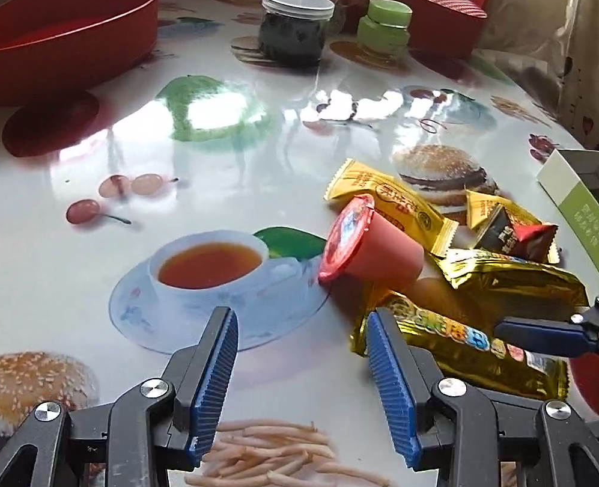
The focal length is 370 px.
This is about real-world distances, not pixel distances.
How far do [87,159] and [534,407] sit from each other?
9.92 inches

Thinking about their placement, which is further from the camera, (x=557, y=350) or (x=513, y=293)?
(x=513, y=293)

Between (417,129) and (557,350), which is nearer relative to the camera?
(557,350)

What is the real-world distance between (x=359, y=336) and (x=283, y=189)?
0.326 ft

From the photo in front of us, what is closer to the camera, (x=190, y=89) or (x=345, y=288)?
(x=345, y=288)

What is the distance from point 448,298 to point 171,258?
14.9 cm

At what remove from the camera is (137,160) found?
0.690 ft

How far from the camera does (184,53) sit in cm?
30.4

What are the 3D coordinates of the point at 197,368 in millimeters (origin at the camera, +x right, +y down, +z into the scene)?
(-25, 32, 87)

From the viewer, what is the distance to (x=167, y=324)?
0.512 feet

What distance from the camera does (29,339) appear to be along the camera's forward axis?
0.133m

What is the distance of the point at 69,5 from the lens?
303mm

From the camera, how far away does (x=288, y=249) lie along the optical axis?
0.194 metres

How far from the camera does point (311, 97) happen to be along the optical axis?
0.289 m

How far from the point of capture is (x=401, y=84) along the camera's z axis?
0.341 m

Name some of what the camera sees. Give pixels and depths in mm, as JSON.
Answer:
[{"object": "pink jelly cup", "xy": [377, 248], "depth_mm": 165}, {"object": "dark jar", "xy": [296, 27], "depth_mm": 299}, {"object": "red oval bowl", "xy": [62, 36], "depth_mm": 197}, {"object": "green jar", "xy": [383, 27], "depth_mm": 348}, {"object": "red basket", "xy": [428, 6], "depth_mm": 379}]

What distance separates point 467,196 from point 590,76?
0.674m

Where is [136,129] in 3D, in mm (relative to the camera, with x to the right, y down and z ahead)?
(-112, -77, 227)
